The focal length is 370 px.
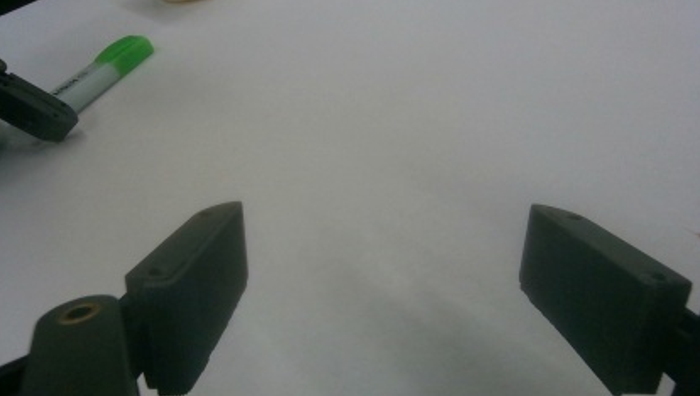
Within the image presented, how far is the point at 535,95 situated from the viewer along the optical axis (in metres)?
0.222

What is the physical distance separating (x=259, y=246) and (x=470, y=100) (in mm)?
153

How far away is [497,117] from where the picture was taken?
0.215 metres

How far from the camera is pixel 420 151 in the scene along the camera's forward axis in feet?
0.685

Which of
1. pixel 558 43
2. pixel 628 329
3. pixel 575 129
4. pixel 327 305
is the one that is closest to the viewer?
pixel 628 329

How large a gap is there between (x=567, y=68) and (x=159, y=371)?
0.868ft

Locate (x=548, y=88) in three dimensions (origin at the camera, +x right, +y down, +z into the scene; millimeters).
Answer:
(121, -67, 223)

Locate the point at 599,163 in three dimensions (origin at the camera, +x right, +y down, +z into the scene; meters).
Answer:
(0.128, -0.018, 0.187)

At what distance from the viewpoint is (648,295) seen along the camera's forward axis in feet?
0.210

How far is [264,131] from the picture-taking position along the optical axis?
0.238m

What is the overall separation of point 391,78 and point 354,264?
5.49 inches

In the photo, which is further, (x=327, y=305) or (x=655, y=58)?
(x=655, y=58)

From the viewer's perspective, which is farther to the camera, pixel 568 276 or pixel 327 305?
pixel 327 305

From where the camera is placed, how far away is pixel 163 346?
0.065m

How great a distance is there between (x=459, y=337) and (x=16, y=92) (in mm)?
287

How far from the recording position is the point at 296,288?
0.171m

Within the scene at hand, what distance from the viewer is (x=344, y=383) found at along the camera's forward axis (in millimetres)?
144

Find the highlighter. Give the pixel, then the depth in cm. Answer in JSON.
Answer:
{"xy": [105, 68], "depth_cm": 29.4}
